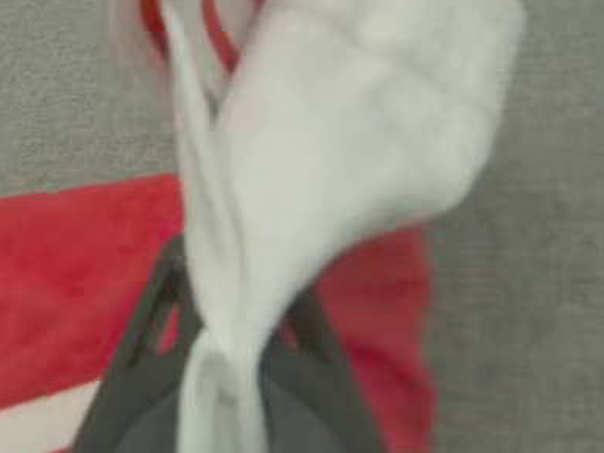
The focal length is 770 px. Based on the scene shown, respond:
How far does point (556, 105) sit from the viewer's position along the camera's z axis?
19.0 cm

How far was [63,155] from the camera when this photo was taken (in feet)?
0.675

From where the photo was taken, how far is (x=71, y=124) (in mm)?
213

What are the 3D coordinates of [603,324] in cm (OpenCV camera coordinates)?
(5.6, 1.8, 15.4)

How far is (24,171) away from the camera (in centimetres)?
20.4

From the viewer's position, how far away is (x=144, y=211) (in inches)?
6.84

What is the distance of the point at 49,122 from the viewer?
216mm

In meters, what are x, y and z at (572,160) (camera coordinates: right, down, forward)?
(0.059, -0.015, 0.178)

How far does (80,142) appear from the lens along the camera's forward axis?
0.679ft

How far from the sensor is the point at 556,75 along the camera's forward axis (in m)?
0.196

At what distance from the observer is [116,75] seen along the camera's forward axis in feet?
0.740

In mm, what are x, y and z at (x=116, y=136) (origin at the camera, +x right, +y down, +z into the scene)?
(-51, -25, 207)
